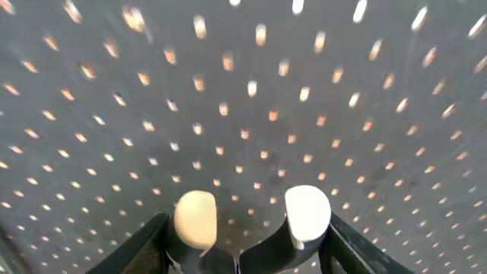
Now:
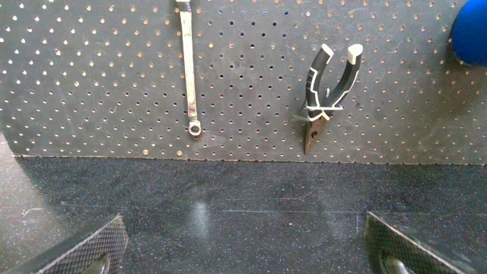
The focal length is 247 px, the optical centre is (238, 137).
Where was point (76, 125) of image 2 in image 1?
out of view
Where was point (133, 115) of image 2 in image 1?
out of view
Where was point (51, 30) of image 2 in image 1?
out of view
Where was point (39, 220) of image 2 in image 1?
out of view
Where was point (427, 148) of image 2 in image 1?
out of view
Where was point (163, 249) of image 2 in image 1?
out of view
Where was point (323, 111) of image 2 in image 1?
out of view
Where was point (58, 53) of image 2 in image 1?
out of view
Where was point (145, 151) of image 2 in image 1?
out of view
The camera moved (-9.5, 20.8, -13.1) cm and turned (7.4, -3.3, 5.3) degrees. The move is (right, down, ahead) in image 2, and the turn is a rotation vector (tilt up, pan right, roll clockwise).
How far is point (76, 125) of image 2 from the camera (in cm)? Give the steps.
In image 1: out of view, so can't triangulate
Estimated depth: about 35.9 cm
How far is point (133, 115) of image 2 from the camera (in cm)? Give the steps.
In image 1: out of view, so can't triangulate
Estimated depth: about 35.1 cm
